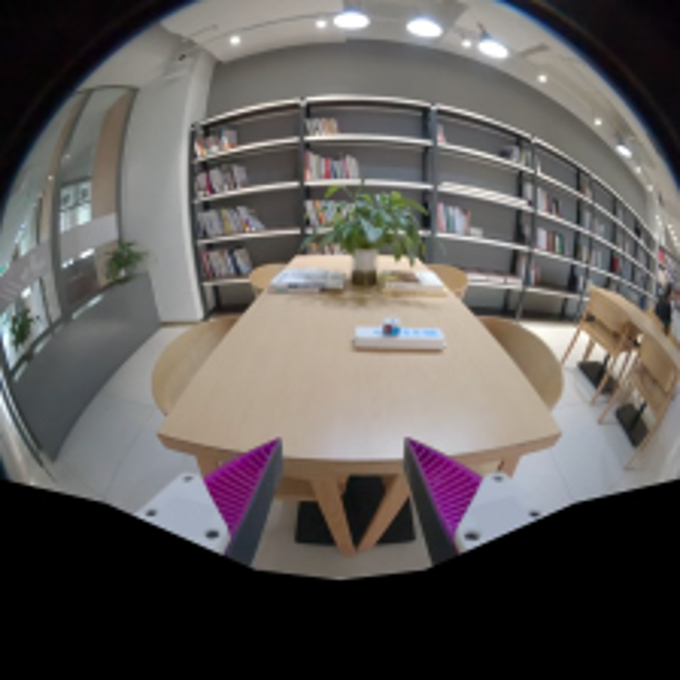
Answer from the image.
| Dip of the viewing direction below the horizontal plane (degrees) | 30° |
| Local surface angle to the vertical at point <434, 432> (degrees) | 90° |
